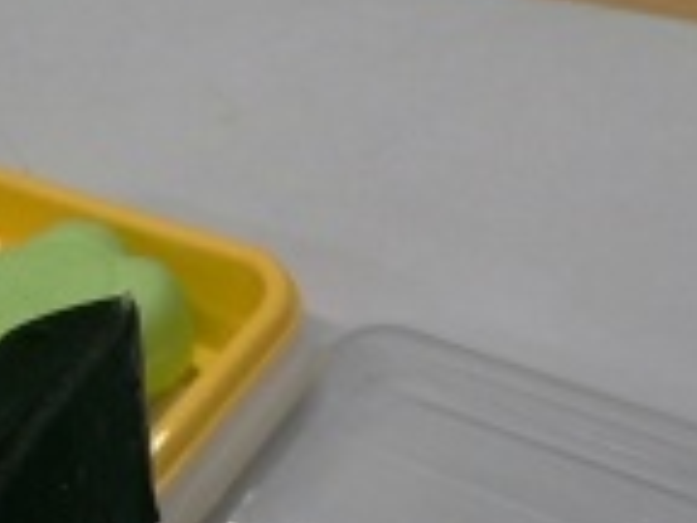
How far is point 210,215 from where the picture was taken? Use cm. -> 35.2 centimetres.
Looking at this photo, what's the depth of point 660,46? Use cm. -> 40.1 centimetres.
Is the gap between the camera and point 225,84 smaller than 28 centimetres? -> Nope.
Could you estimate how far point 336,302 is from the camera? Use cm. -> 31.2 centimetres.
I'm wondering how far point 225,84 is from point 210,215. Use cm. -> 8.0 centimetres.
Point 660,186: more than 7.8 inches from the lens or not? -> Yep.
